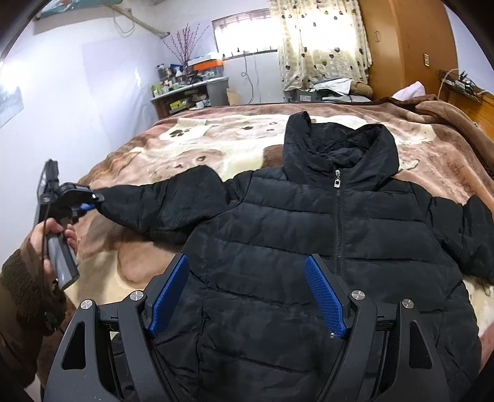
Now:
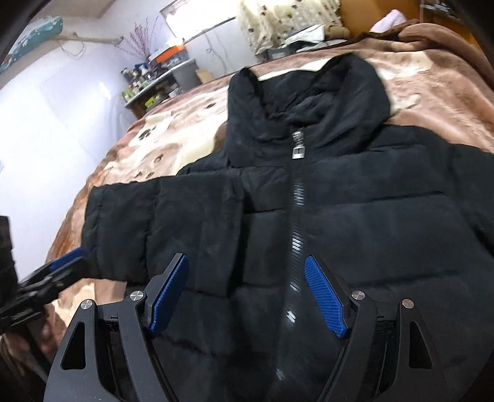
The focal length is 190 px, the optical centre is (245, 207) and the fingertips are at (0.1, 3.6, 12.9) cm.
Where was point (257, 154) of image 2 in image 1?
[311, 177]
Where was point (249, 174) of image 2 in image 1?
[306, 189]
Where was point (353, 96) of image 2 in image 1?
[376, 155]
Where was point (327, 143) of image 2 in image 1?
[356, 181]
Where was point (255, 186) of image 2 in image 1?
[310, 198]
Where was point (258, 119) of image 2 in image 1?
[311, 154]
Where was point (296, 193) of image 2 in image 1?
[337, 207]
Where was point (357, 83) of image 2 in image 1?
[381, 147]
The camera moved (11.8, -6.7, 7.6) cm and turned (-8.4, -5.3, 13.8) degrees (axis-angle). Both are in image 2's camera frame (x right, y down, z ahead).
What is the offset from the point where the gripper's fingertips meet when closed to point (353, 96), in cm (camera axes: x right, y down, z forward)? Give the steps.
Match in image 1: (376, 155)
Lens distortion: too large to triangulate
Depth by eye ≈ 19.4 cm
Right of the camera ≈ 14.5 cm
Down from the camera ≈ -15.1 cm
Offset = (right, down, depth) - fingertips = (14.5, -15.1, 19.4) - (0.1, 3.6, 12.9) = (14.4, -18.7, 6.5) cm
Between the fingers? no
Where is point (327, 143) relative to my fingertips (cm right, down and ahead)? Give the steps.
Match in image 1: (356, 181)
Lens distortion: too large to triangulate
Depth by eye ≈ 21.1 cm
Right of the camera ≈ 10.2 cm
Down from the camera ≈ -8.0 cm
Offset = (right, down, depth) - fingertips = (10.2, -8.0, 21.1) - (0.1, 3.6, 12.9) = (10.1, -11.6, 8.2) cm
Between the fingers? no
